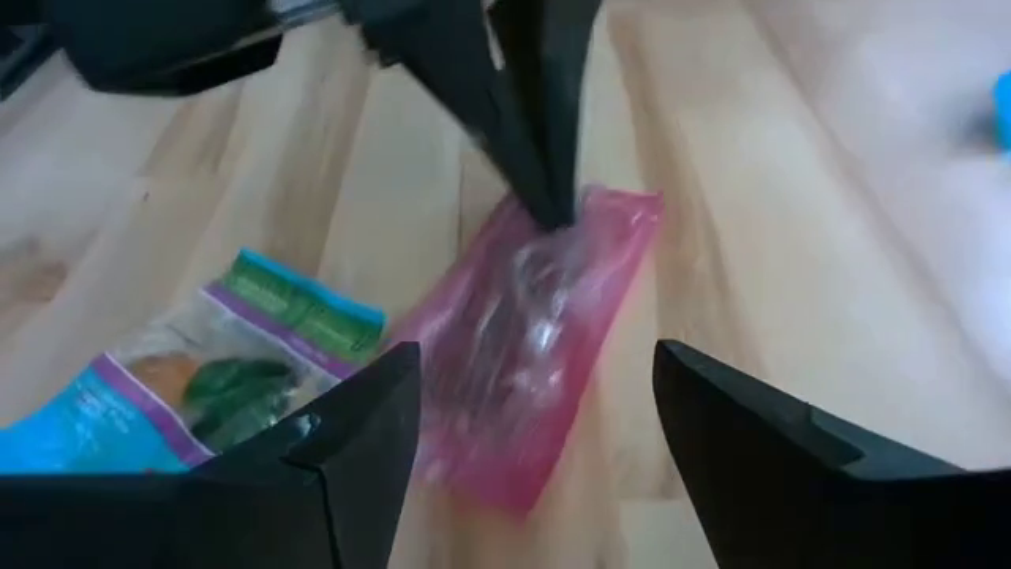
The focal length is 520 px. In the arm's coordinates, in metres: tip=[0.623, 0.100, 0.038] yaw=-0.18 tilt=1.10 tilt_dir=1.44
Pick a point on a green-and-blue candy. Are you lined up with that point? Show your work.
Green-and-blue candy: pixel (261, 356)
Where the gripper would land if it went straight down: (555, 431)
Gap right in the picture ≈ -0.080 m
Gap up in the picture ≈ 0.020 m
Picture right, in the arm's axes = (cos(yaw), sin(yaw)) = (cos(-0.18), sin(-0.18)) = (0.984, -0.179)
Picture up, in the arm's axes = (-sin(yaw), cos(yaw)) = (0.179, 0.984)
Move = gap right × picture right + gap up × picture up = -0.080 × (0.984, -0.179) + 0.020 × (0.179, 0.984) = (-0.075, 0.034) m
Target = tip + move = (0.623, 0.100) + (-0.075, 0.034) = (0.548, 0.134) m
Length of the move = √((-0.075)² + 0.034²) = 0.082 m
Lined up (within 0.02 m)? 0.082 ≥ 0.02, so no
